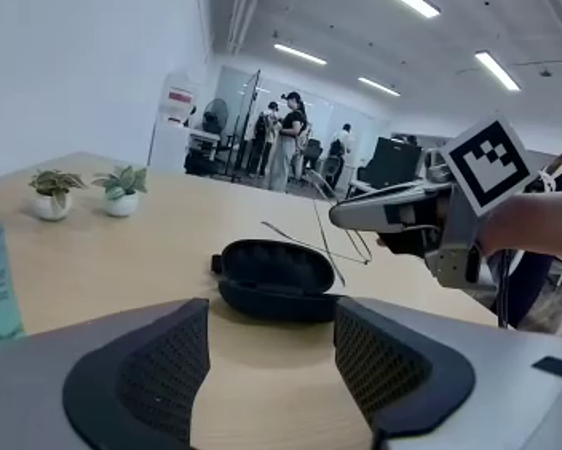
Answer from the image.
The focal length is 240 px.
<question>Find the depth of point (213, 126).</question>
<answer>4.31m</answer>
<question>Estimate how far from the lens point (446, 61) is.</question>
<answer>3.75m</answer>
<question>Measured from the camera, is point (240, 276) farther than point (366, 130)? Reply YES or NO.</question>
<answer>NO</answer>
